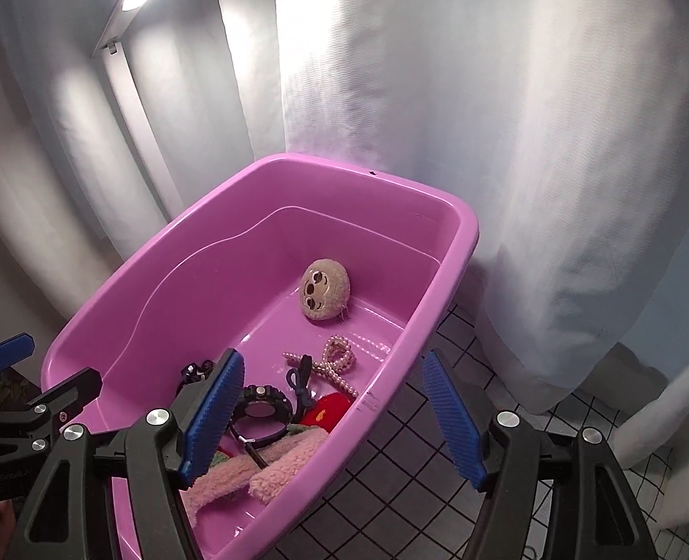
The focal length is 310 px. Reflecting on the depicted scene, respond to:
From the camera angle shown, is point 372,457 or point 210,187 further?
point 210,187

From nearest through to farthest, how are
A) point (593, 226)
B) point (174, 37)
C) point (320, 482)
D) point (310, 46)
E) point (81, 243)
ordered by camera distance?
point (320, 482) < point (593, 226) < point (310, 46) < point (174, 37) < point (81, 243)

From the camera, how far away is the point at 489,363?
34.4cm

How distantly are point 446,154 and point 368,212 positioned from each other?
0.102 m

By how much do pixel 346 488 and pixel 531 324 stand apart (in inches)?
9.45

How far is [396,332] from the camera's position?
0.384 metres

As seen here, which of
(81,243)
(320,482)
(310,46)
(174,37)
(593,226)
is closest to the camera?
(320,482)

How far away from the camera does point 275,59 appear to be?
0.304 m

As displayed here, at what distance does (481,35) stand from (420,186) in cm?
15.2

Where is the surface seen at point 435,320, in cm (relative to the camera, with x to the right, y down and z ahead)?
(5.3, 2.4, 17.8)

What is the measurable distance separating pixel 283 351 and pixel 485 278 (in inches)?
10.25

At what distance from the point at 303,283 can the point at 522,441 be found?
13.80 inches

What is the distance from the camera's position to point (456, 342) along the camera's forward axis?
369 millimetres

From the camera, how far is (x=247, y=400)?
0.291 m

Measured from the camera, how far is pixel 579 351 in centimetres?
20.8

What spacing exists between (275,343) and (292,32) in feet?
1.167

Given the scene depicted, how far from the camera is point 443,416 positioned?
93 millimetres

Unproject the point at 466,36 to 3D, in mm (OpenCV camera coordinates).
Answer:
(103, -201, 186)

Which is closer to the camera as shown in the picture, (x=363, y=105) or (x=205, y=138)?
(x=363, y=105)

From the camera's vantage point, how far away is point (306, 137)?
0.306 metres

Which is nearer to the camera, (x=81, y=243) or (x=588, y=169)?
(x=588, y=169)

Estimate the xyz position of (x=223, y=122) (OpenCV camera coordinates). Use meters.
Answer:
(-0.185, -0.245, 0.417)

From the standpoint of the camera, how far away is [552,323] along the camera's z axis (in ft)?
0.693
